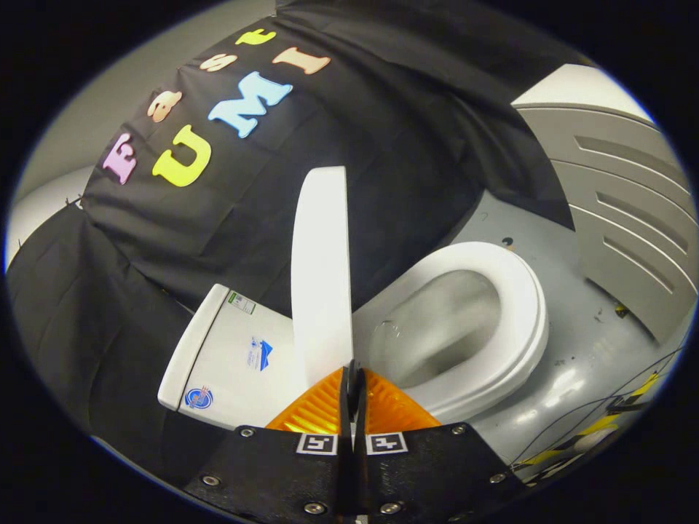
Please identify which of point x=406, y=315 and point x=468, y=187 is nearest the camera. point x=406, y=315
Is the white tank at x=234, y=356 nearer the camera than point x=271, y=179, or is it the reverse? white tank at x=234, y=356
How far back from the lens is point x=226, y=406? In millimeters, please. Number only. 287
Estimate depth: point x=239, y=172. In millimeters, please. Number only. 935
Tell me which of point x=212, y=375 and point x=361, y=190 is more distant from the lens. point x=361, y=190
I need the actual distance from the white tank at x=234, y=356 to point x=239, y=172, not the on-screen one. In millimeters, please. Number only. 916
